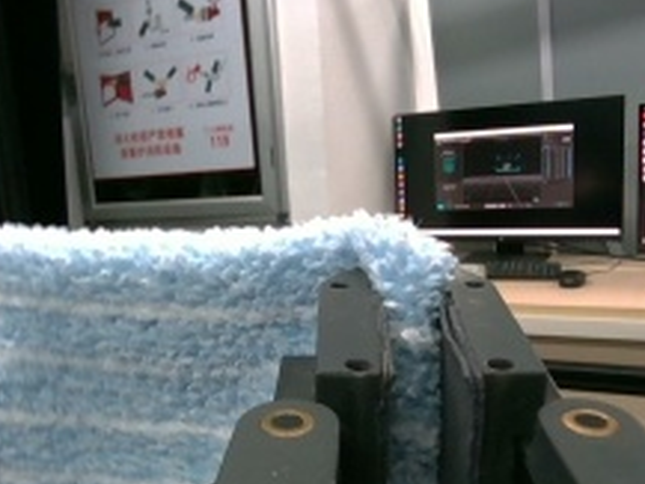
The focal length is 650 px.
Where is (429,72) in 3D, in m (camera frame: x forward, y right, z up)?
(2.043, 0.337, 0.529)

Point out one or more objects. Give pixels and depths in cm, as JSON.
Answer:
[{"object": "towel", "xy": [150, 369], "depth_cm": 13.5}]

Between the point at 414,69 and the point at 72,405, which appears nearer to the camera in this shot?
the point at 72,405

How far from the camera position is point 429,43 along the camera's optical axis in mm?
2037

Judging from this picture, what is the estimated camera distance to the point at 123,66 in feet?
5.48

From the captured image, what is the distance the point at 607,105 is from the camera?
1.57m

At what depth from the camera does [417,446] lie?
0.310 ft

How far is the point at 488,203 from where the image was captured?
1.76 meters

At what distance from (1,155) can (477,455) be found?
1625mm

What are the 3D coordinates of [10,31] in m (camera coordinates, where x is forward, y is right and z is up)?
(1.517, -0.707, 0.478)

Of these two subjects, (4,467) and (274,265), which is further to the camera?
(4,467)

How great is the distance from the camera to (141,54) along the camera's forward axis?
1645mm

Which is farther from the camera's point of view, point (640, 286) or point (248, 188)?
point (248, 188)

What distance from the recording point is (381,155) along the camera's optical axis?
178.5 centimetres

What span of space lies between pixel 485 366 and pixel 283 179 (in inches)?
57.41

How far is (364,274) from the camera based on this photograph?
11.5 centimetres

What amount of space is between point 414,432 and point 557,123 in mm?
1683

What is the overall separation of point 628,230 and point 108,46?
138.9 centimetres
